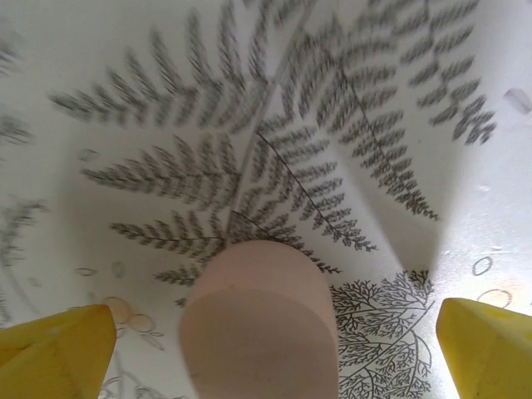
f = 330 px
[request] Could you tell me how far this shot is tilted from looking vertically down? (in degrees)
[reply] 28 deg.
